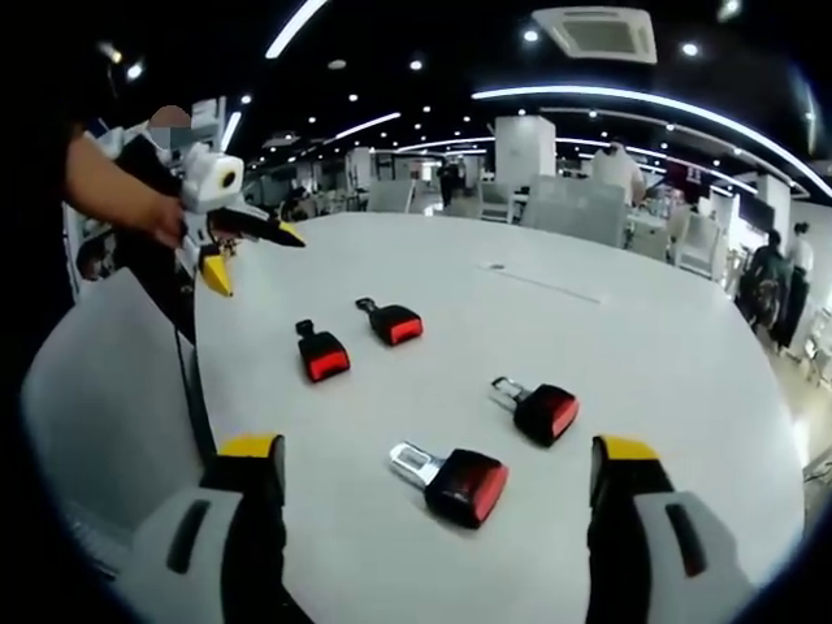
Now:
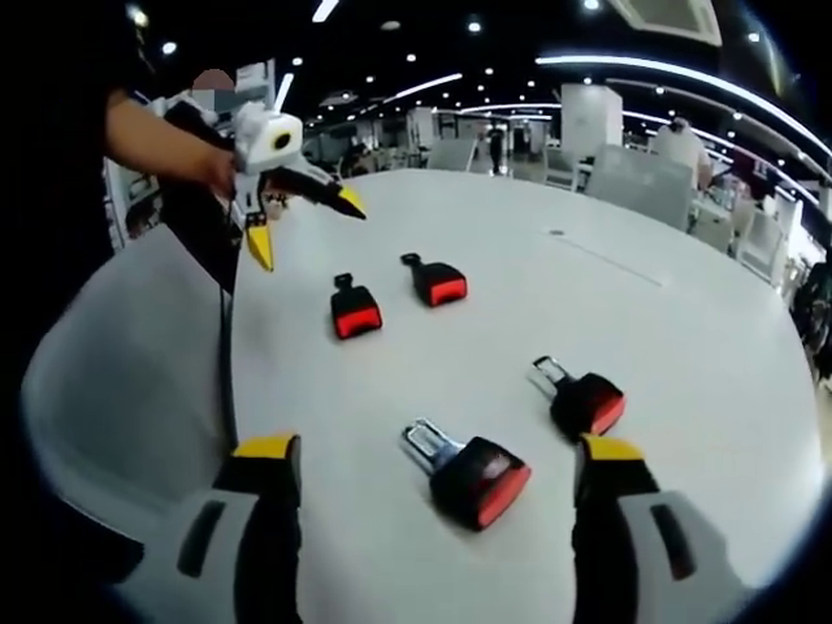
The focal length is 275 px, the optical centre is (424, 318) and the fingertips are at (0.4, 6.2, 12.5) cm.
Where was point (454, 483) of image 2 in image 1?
[447, 490]
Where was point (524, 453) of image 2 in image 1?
[498, 455]
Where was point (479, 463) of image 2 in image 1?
[465, 469]
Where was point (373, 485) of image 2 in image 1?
[371, 505]
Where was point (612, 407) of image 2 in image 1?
[567, 409]
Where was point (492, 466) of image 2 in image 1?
[476, 470]
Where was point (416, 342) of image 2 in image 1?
[383, 379]
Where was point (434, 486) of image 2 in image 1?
[428, 496]
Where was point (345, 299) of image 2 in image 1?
[311, 345]
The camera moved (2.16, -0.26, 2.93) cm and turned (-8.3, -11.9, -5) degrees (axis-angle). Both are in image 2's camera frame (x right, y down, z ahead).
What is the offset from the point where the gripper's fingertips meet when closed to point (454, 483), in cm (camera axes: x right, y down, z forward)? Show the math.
In image 1: (447, 490)
Lens distortion: too large to triangulate
Estimated depth: about 13.4 cm
Right of the camera: about 1.7 cm
Down from the camera: about 9.2 cm
From the fingertips = (right, down, depth) - fingertips = (1.7, 9.2, 13.4) - (0.4, 6.2, 12.5) = (1.3, 3.0, 0.9) cm
Between the fingers? no
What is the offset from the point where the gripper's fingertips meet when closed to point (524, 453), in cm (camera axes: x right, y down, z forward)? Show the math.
In image 1: (498, 455)
Lens distortion: too large to triangulate
Estimated depth: about 16.7 cm
Right of the camera: about 7.0 cm
Down from the camera: about 9.4 cm
From the fingertips = (right, down, depth) - fingertips = (7.0, 9.4, 16.7) - (0.4, 6.2, 12.5) = (6.6, 3.2, 4.2) cm
Between the fingers? no
